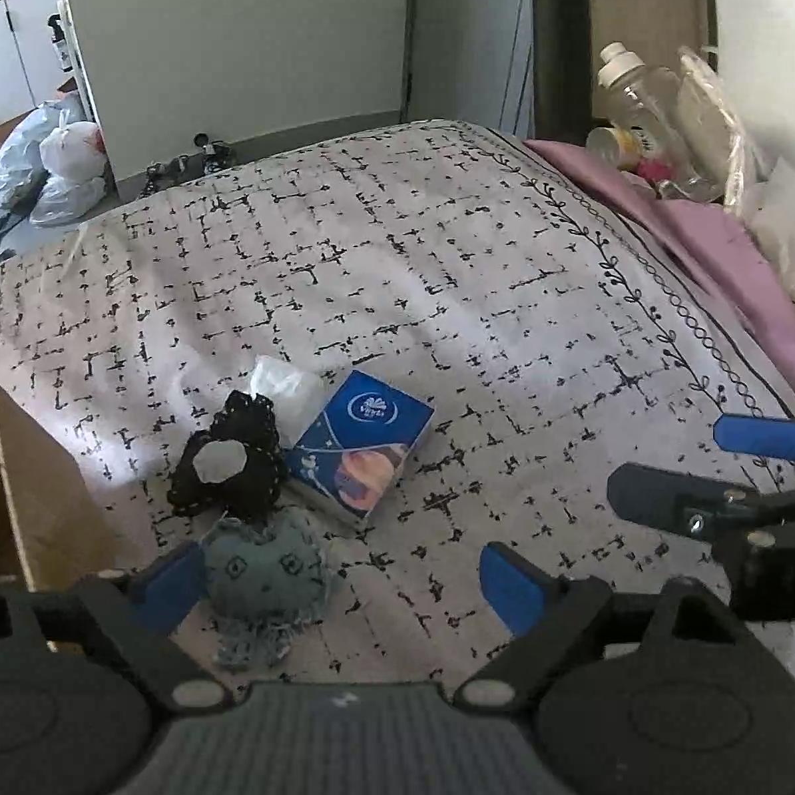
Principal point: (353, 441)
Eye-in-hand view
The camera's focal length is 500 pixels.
Camera-frame coordinates of the blue tissue pack (x right, y down, z forward), in cm? (0.4, 1.1, 24.2)
If the camera's axes are x right, y down, z forward, what are the coordinates of the plastic bottle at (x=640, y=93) relative to the camera, in cm? (35.8, -40.6, 41.0)
